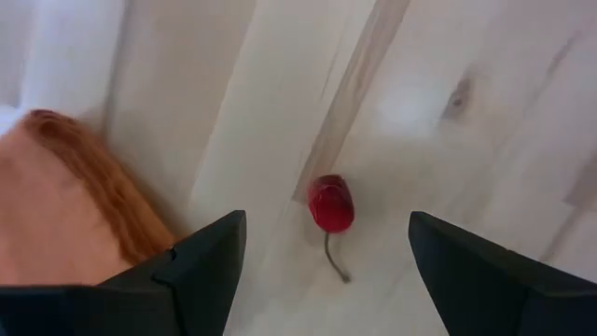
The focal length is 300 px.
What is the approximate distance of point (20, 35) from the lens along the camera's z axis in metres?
0.131

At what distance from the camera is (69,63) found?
133 mm

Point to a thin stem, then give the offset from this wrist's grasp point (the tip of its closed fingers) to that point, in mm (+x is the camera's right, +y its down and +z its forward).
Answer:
(328, 251), offset (3, 19, 35)

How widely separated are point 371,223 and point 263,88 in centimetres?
7.8

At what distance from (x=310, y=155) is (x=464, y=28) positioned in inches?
3.16

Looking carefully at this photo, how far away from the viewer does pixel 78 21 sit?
12.8cm

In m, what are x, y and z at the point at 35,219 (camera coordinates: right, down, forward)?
(-0.118, 0.022, 0.133)

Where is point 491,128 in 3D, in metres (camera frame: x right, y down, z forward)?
(0.080, -0.018, 0.127)

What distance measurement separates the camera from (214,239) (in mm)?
80

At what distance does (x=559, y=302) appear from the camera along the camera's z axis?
0.171ft

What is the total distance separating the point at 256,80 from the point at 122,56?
0.060 m

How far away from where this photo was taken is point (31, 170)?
126 millimetres

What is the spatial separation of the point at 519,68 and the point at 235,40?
0.117 metres

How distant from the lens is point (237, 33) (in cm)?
12.5

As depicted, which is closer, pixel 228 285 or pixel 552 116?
pixel 228 285

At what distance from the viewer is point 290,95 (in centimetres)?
12.9

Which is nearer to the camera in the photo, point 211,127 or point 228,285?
point 228,285
